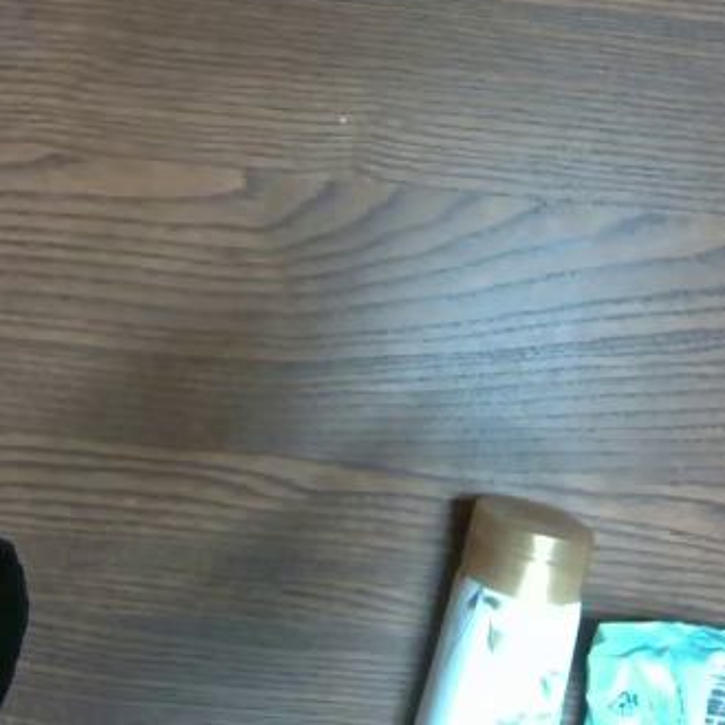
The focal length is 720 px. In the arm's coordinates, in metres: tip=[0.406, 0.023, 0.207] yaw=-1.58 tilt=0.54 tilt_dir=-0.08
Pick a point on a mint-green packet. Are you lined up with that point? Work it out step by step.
Mint-green packet: pixel (675, 671)
Where the gripper would land: (365, 450)
Offset right in the image ≈ 0.125 m
Offset up in the image ≈ -0.084 m
Image right, in the arm's axes = (cos(yaw), sin(yaw)) = (cos(-1.58), sin(-1.58)) = (-0.009, -1.000)
Image up, in the arm's axes = (-sin(yaw), cos(yaw)) = (1.000, -0.009)
Move = offset right × image right + offset up × image up = 0.125 × (-0.009, -1.000) + (-0.084) × (1.000, -0.009) = (-0.085, -0.124) m
Target = tip + move = (0.406, 0.023) + (-0.085, -0.124) = (0.321, -0.101) m
Length of the move = √((-0.085)² + (-0.124)²) = 0.150 m
Lined up (within 0.02 m)? 0.150 ≥ 0.02, so no
